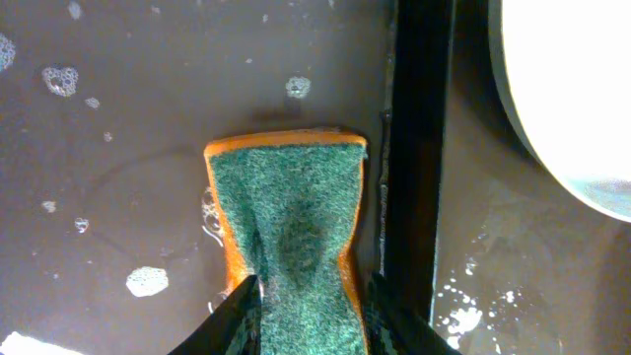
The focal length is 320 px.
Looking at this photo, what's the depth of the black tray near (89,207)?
Around 12 centimetres.
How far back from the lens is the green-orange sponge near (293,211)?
About 12 centimetres.
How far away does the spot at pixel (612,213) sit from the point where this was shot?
Maybe 14 centimetres.
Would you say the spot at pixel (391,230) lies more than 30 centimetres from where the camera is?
no
